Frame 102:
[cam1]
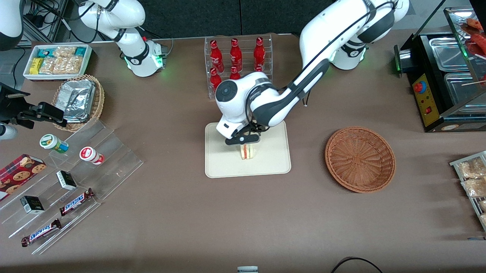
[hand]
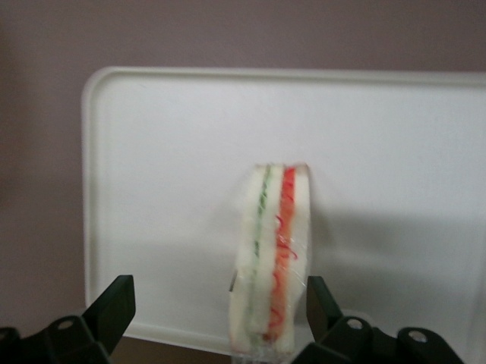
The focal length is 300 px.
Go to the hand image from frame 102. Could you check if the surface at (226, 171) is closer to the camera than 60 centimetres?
yep

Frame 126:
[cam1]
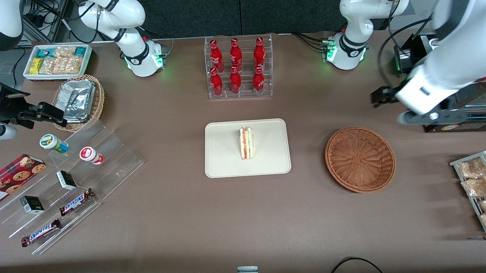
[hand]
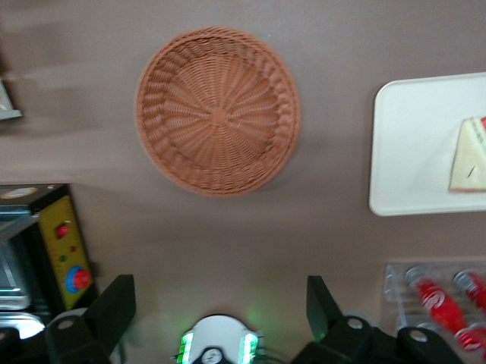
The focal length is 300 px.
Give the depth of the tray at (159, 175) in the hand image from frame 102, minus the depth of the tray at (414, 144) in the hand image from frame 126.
-28.3 centimetres

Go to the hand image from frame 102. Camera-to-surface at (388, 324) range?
26.1 centimetres

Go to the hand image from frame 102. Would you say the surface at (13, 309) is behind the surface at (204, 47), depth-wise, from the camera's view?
yep

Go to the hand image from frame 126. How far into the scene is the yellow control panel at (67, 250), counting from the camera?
62.1 centimetres

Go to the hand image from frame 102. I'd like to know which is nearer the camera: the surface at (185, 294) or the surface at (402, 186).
the surface at (402, 186)

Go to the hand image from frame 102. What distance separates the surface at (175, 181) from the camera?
28.1 centimetres

